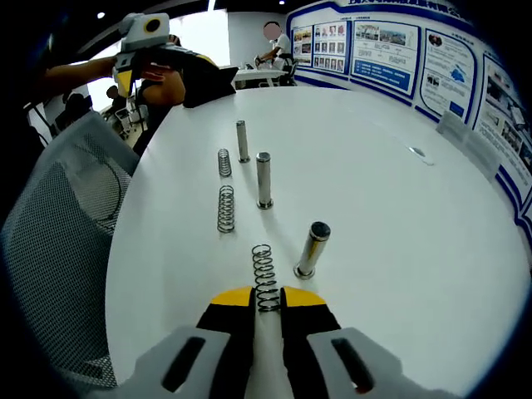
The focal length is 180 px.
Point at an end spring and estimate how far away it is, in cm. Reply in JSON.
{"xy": [264, 279], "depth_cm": 12.7}
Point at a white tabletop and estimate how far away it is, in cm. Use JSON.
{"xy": [399, 250], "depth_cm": 13.6}
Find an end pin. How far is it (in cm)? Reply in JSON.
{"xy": [312, 248], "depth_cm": 9.4}
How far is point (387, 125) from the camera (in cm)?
40.0
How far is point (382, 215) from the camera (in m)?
0.17
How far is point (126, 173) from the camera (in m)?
0.25
